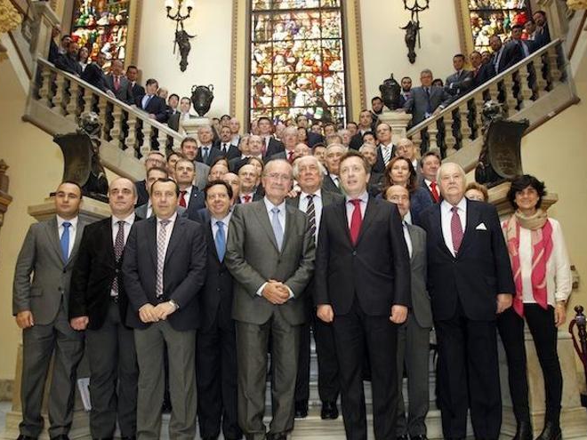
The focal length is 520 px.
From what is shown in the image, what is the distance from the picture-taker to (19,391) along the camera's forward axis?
323 centimetres

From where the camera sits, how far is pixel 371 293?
2.60 metres

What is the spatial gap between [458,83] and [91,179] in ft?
19.1

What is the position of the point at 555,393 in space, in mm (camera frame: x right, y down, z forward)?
(1390, 920, 2734)

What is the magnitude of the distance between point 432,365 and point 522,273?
1329 millimetres

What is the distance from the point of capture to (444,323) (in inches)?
110

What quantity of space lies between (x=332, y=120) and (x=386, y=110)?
6.55 ft

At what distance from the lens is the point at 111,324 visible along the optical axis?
9.66 ft

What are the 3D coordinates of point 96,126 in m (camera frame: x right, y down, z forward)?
(-1.68, -0.80, 4.39)

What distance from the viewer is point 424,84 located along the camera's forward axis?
8.29 metres

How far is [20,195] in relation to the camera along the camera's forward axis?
6.51 meters

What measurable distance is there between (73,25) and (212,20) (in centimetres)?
305

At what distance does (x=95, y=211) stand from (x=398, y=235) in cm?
213

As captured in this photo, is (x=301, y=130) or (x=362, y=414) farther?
(x=301, y=130)

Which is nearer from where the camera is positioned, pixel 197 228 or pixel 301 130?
pixel 197 228

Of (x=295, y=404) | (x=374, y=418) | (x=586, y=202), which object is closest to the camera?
(x=374, y=418)

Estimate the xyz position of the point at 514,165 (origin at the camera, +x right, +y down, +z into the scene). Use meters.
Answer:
(1.57, -0.39, 3.67)

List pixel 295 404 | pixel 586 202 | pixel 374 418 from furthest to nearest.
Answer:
pixel 586 202, pixel 295 404, pixel 374 418

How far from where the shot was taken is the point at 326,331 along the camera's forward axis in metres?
2.95

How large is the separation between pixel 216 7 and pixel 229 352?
9193 millimetres

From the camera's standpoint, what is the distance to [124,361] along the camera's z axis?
2.89 meters

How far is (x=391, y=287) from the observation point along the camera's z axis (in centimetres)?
262
